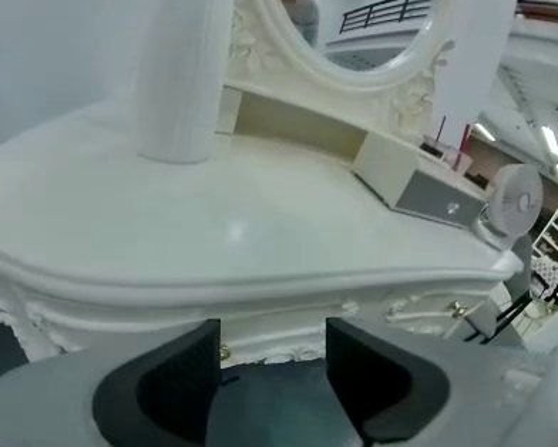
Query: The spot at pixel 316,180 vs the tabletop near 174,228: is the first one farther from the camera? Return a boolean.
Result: true
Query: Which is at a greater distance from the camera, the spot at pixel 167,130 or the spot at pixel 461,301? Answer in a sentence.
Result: The spot at pixel 461,301 is deeper.
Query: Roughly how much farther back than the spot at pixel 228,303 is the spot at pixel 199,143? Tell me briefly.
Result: Just about 9.5 cm.
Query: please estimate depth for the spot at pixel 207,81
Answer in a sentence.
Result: It's 18.9 cm away.
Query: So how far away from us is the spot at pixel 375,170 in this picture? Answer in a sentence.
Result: That's 33.4 cm.
